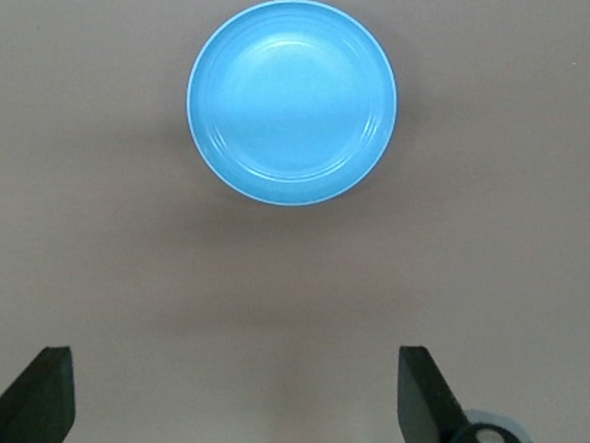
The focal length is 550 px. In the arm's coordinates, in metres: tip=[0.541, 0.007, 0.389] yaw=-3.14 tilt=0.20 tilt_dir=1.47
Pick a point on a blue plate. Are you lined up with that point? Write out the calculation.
Blue plate: at (291, 104)
Where the gripper would land: (268, 100)
Error right in the image ≈ 0.022 m
Error up in the image ≈ -0.005 m
Image right, in the arm's axes = (cos(yaw), sin(yaw)) = (cos(-3.14), sin(-3.14)) = (-1.000, -0.002)
Image up, in the arm's axes = (-sin(yaw), cos(yaw)) = (0.002, -1.000)
Move = error right × image right + error up × image up = 0.022 × (-1.000, -0.002) + (-0.005) × (0.002, -1.000) = (-0.022, 0.005) m
Goal = tip + move = (0.541, 0.007) + (-0.022, 0.005) = (0.519, 0.012) m
Length of the move = √((-0.022)² + 0.005²) = 0.023 m
Lined up (within 0.02 m)? 0.023 ≥ 0.02, so no
